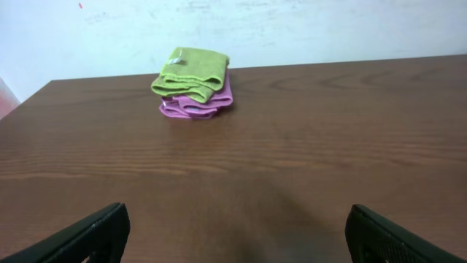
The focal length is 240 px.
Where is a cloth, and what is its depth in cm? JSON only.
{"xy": [190, 77], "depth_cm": 41.8}
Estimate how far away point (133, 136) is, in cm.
44.0
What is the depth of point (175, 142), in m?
0.418
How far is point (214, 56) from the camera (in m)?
0.480
